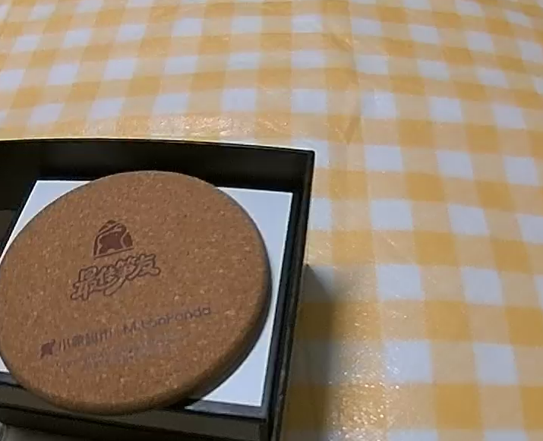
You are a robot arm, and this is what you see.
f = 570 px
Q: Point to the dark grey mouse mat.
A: not in this picture
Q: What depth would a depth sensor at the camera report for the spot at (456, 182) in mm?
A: 284 millimetres
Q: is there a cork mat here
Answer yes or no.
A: yes
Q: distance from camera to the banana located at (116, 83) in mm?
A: banana not found
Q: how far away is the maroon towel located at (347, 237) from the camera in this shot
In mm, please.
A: not in view
